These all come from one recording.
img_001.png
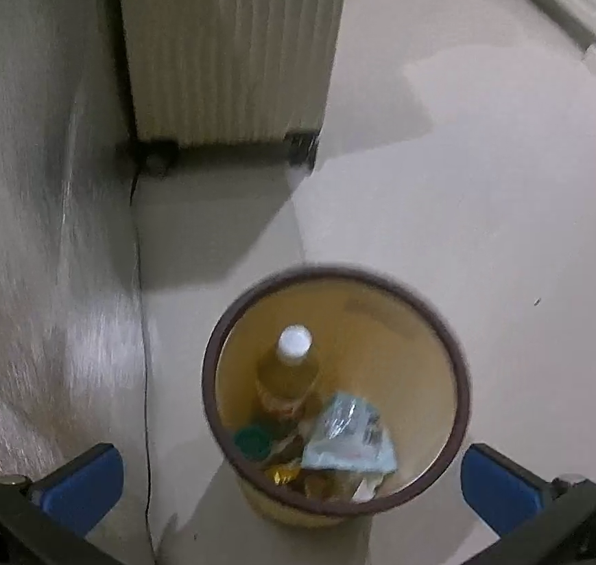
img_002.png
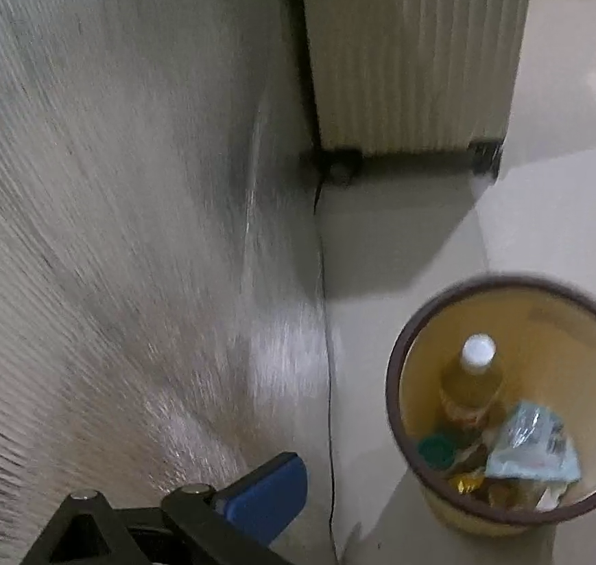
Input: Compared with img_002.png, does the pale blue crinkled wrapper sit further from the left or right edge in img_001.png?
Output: Right.
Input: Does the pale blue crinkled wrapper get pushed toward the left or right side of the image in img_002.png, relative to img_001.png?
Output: Right.
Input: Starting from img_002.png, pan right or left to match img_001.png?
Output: Right.
